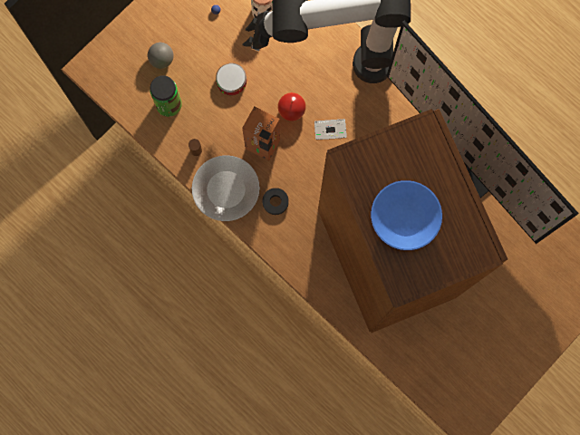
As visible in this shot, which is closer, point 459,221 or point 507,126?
point 459,221

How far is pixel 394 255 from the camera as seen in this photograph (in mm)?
2085

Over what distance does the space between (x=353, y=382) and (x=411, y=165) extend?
1.53 m

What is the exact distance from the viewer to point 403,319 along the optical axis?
2.63 m

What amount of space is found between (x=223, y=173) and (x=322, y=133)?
0.964ft

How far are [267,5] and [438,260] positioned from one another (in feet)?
3.24

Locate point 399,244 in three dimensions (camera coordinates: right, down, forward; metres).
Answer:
(0.227, 0.056, 2.072)

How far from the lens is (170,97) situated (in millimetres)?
2623

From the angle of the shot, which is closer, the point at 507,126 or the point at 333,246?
the point at 333,246

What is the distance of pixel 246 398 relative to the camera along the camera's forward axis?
11.418 feet

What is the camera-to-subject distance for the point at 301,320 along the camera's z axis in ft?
11.60

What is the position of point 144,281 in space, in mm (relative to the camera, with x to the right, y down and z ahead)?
(-519, 228, 3561)

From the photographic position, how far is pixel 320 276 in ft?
8.76

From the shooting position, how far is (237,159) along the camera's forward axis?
8.902 feet

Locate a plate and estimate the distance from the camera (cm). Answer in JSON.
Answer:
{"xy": [226, 188], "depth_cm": 271.5}

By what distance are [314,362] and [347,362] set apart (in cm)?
11.5

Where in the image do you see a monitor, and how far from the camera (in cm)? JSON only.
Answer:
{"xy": [478, 139], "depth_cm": 241.4}

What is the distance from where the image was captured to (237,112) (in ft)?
9.06

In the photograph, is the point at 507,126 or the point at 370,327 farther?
the point at 507,126
